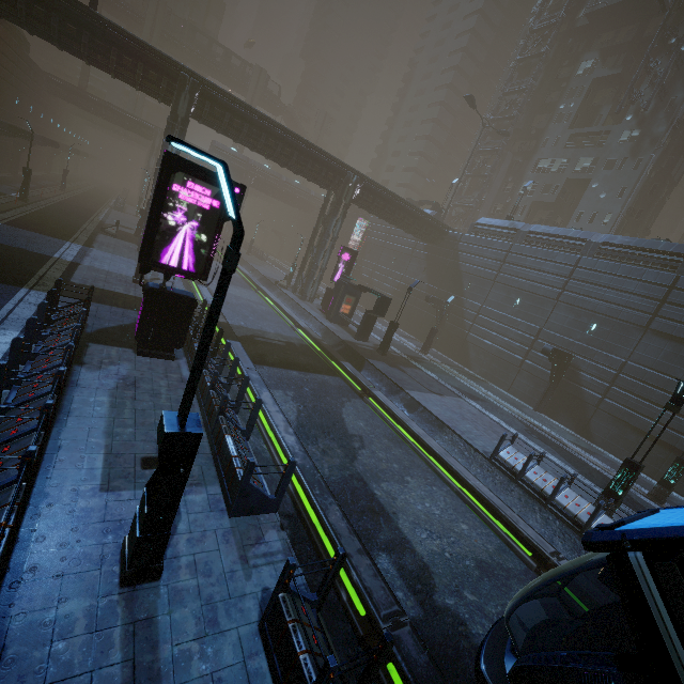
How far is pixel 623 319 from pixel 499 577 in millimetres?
21725

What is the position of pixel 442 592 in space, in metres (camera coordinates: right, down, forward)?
(2.40, 5.95, 8.12)

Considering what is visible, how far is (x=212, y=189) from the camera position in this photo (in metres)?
10.1

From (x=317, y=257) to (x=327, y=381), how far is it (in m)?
16.5

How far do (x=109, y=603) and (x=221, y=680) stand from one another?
176 cm

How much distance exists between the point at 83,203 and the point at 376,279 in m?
34.4

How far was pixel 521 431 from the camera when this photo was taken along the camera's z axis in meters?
19.5

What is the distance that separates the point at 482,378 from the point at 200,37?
84857 millimetres

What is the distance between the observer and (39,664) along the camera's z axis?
12.2 feet

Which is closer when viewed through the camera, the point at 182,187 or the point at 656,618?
the point at 656,618

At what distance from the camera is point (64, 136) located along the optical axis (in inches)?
2373

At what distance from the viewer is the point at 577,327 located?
2547 centimetres

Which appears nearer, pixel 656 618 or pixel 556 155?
pixel 656 618

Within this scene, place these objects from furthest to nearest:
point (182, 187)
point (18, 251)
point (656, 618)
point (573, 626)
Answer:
point (18, 251) > point (182, 187) > point (573, 626) > point (656, 618)

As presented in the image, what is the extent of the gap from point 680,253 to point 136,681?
103 feet

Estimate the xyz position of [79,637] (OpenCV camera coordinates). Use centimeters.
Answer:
(-312, 351, 406)

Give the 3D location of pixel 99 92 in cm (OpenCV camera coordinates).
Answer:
(-4579, -4720, 6469)

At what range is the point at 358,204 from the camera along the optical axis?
32.1 m

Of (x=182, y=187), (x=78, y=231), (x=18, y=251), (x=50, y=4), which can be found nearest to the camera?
(x=182, y=187)

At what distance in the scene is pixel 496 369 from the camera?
98.3 ft

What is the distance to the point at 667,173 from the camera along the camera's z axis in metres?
39.0

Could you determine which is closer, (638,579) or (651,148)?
(638,579)

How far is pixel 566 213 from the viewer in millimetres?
44844
